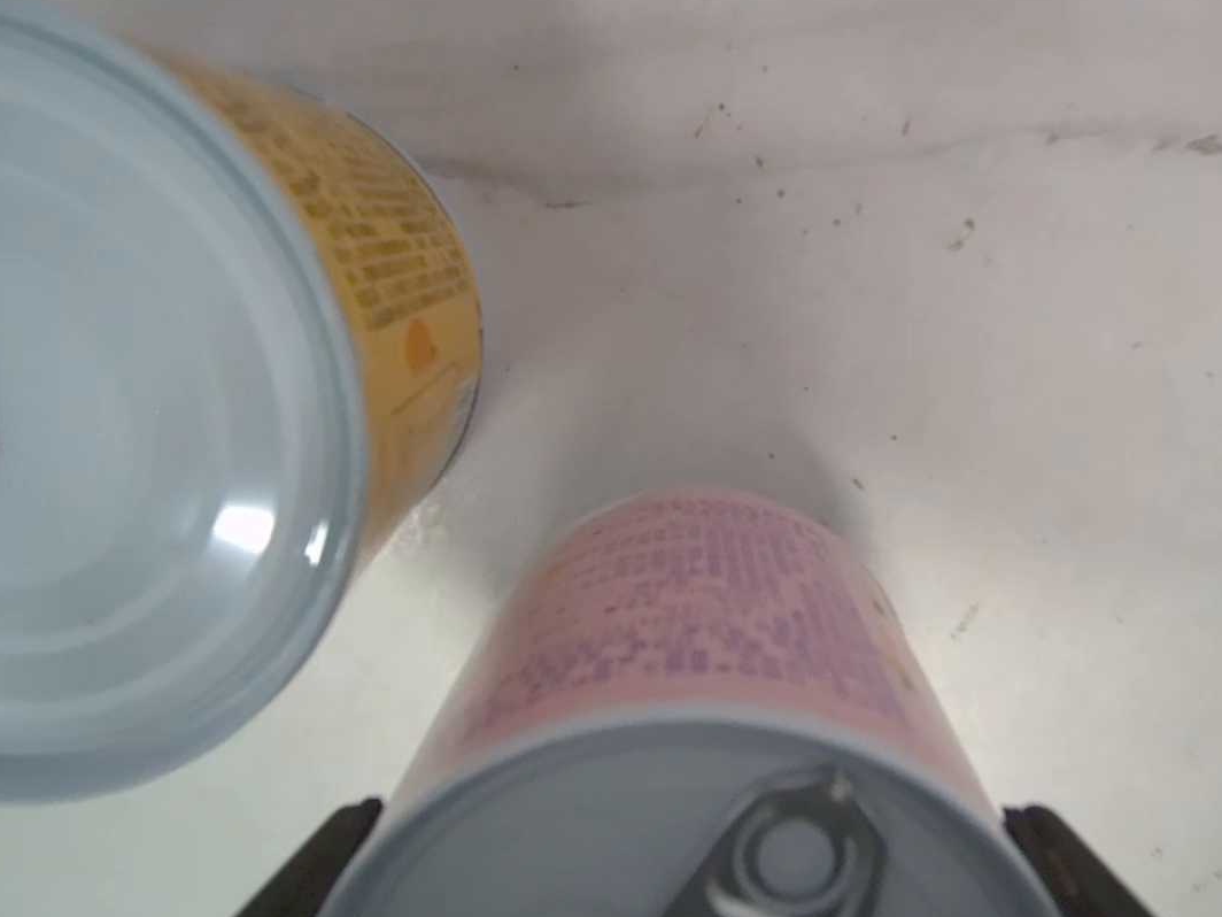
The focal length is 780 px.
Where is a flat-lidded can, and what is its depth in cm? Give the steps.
Pixel: (51, 325)
Edges: (49, 6), (49, 795)
Size in the image = 795 − 6 = 789 px
Actual size ≈ 7.3 cm
Depth = focal length × actual size ÷ size in the image = 780 × 7.3 ÷ 789 = 7.2 cm
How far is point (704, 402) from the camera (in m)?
0.137
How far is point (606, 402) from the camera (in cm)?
13.5
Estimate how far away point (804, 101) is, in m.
0.127
